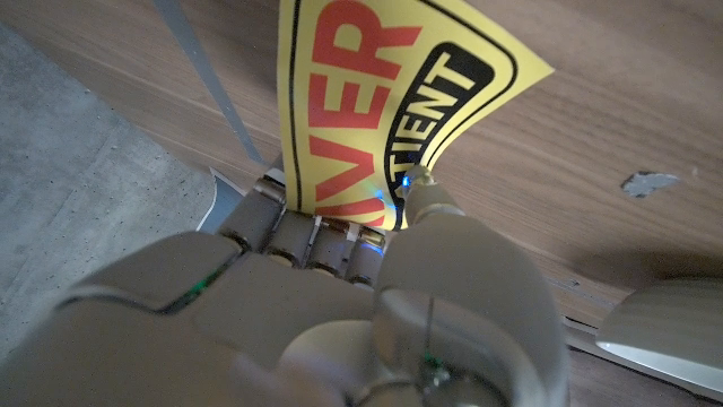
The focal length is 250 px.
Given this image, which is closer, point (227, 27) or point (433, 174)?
point (227, 27)

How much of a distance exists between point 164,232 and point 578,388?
87.4 cm

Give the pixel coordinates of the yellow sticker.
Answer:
(384,103)

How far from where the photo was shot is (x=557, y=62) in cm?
9.0

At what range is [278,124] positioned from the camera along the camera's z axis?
0.21 m

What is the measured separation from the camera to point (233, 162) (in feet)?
1.22

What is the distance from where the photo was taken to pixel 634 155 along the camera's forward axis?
11.3cm

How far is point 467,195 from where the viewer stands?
20.3 centimetres

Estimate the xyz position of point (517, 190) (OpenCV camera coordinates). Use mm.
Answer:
(110, -12, 171)

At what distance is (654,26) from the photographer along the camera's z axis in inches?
2.84

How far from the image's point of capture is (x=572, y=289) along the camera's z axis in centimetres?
33.4

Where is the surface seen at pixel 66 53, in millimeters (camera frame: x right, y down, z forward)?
(-280, -139, 242)

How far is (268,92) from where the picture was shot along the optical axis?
0.571 feet

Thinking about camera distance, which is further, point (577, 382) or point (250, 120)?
point (577, 382)

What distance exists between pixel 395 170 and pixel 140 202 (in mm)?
547

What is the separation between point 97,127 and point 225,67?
0.33m

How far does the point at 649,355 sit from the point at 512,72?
284mm

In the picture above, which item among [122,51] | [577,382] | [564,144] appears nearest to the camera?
[564,144]
